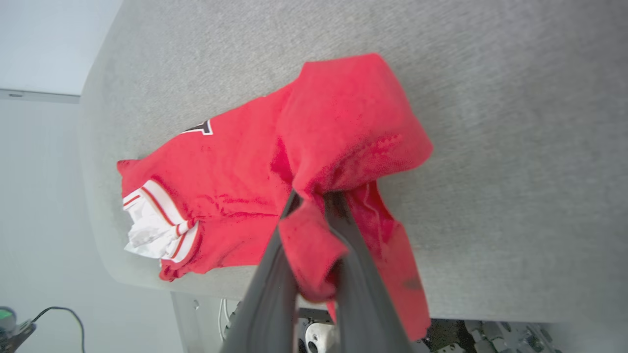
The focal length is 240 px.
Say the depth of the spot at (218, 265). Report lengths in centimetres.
About 25.7cm from the camera.

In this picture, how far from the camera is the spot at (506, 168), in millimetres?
Roughly 125mm.

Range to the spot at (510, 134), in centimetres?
Depth: 12.1cm.

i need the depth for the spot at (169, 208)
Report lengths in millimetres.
257mm, roughly.

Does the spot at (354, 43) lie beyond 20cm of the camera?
no

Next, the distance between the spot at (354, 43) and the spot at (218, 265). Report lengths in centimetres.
The distance is about 24.7cm.

